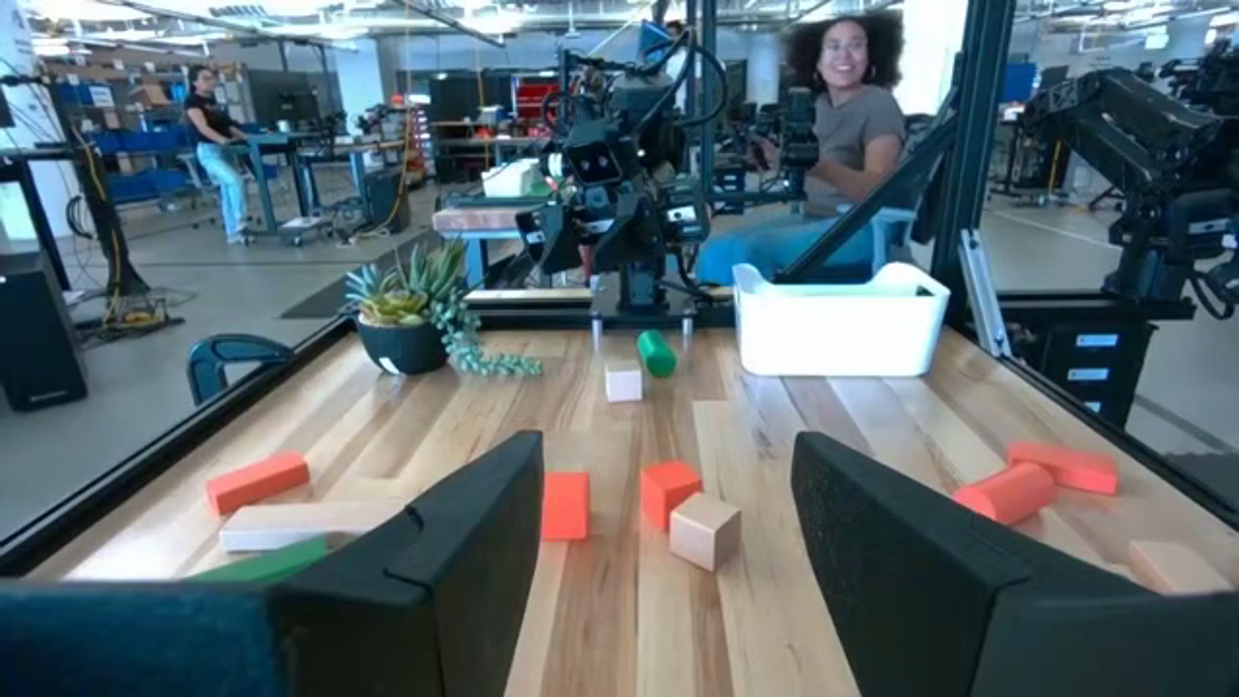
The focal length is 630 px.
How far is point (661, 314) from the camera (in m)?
0.747
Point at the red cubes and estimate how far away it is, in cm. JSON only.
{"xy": [672, 488], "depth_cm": 38.8}
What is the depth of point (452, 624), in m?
0.062
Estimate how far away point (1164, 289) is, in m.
0.742
